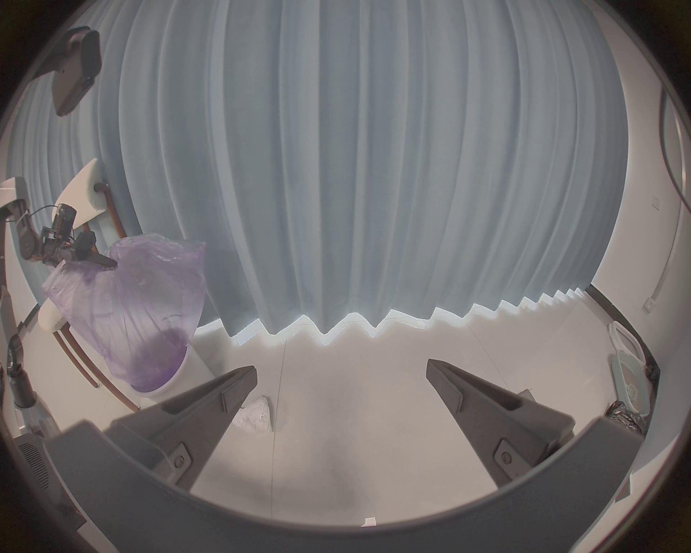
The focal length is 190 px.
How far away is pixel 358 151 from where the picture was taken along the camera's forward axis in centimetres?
41.1

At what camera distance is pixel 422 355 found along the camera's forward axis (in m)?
0.693

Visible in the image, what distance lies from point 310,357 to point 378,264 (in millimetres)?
443

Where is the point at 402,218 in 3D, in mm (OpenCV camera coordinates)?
(163, -169, 506)

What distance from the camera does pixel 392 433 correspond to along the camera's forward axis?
45.5 cm

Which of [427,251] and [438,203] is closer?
[438,203]

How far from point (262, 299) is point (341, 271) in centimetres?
29.3

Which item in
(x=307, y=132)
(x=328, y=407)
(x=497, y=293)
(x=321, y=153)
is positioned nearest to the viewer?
(x=307, y=132)

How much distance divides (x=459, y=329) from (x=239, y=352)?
3.135 ft

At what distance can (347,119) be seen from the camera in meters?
0.365

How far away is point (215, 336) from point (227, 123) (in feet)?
2.691

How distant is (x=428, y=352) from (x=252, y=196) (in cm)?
82.9

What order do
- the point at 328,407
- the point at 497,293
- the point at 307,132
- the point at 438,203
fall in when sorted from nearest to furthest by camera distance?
the point at 307,132, the point at 438,203, the point at 328,407, the point at 497,293

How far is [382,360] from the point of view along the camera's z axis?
68.6 cm

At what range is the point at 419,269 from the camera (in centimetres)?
60.4

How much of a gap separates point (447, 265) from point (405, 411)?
0.497 metres

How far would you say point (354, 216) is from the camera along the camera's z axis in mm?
534

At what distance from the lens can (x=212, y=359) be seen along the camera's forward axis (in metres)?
0.636

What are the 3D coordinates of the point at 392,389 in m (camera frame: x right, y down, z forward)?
(0.164, 0.387, 0.584)

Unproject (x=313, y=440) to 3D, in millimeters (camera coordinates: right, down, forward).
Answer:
(-95, 478, 441)

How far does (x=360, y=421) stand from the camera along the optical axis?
0.495 metres

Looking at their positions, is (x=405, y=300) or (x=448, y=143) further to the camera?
(x=405, y=300)

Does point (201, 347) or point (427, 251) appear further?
point (201, 347)
